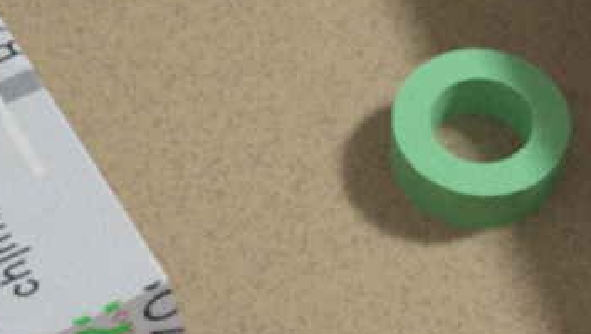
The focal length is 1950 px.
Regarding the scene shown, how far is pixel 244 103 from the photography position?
0.624 metres

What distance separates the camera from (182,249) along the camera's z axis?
594 millimetres

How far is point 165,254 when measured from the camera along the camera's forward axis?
1.945 feet

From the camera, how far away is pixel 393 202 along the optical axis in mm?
603

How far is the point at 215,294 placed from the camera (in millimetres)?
585

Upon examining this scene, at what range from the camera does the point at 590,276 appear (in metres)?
0.589
